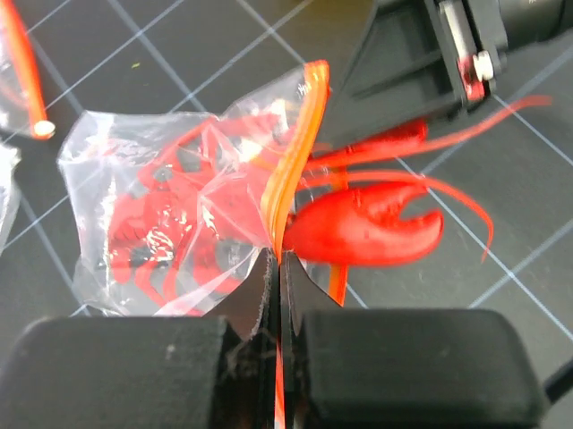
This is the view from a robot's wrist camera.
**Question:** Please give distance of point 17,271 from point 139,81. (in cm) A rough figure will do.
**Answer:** 23 cm

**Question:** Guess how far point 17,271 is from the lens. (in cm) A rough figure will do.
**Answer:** 35 cm

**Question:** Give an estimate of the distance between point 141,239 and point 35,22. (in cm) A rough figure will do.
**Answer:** 33 cm

